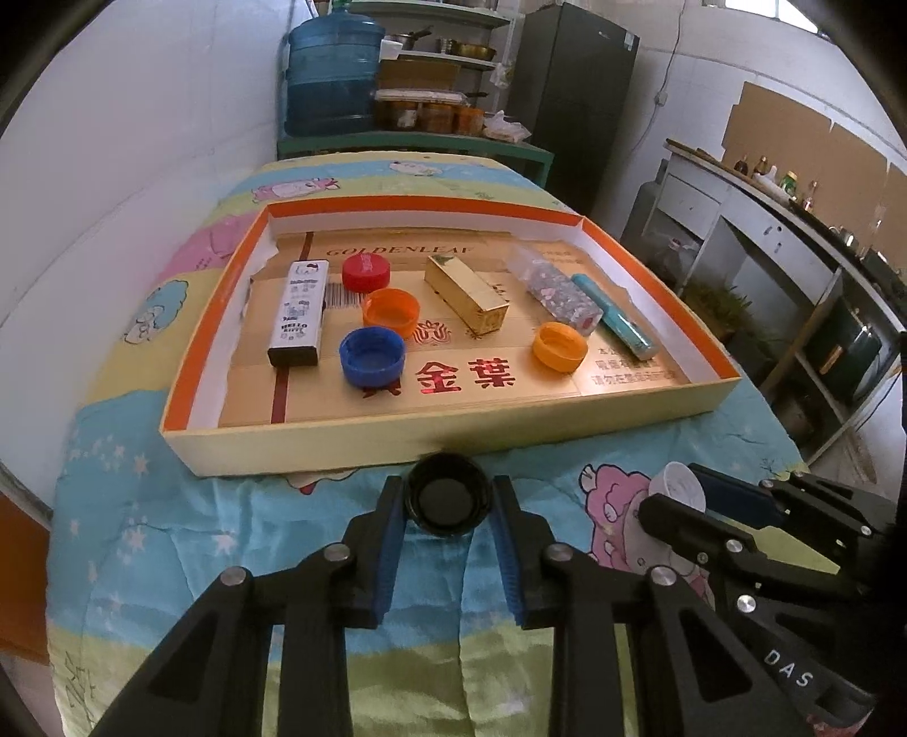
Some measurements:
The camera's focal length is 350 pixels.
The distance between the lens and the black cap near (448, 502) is 4.7 inches.
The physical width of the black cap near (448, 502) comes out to 1.2 inches.
